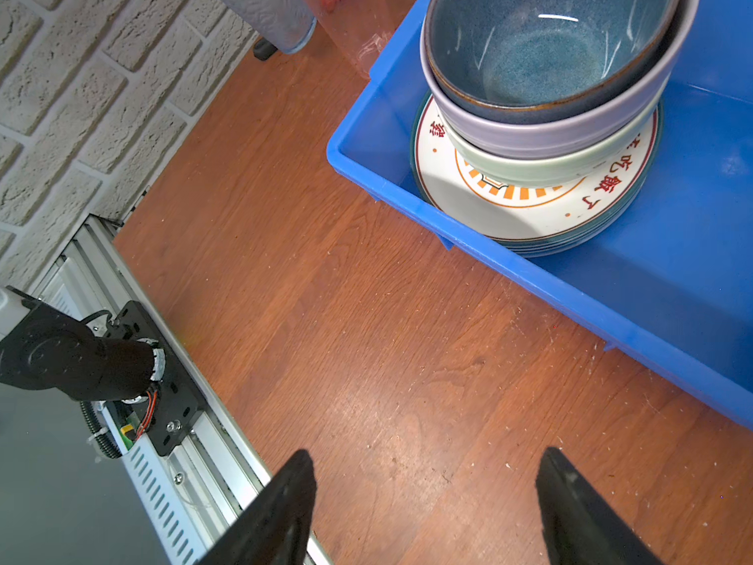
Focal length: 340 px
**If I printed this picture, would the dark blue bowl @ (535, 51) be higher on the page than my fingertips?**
yes

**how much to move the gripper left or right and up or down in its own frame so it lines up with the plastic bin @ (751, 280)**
right: 23.9 centimeters; down: 2.4 centimeters

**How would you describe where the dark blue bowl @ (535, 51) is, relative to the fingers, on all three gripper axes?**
right: 8.5 centimeters; up: 11.4 centimeters; forward: 22.6 centimeters

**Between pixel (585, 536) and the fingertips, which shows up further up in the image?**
the fingertips

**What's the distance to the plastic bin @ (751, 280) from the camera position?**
24.2 centimeters

